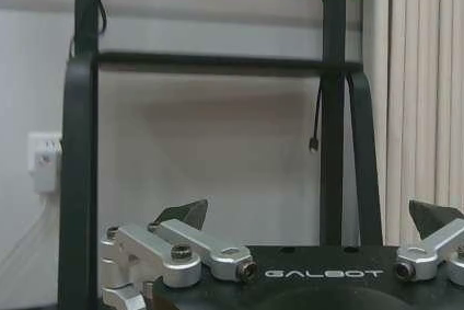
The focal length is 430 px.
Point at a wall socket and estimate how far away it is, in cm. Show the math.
Location: (44, 160)
Opposite edges: (44, 131), (44, 194)
Size in pixels = 194 - 131 = 63 px
Physical size ≈ 13.1 cm
Distance = focal length · physical size / size in pixels = 430 · 13.1 / 63 = 89.4 cm
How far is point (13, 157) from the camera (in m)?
0.893
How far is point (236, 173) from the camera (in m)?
1.037
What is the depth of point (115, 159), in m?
0.955
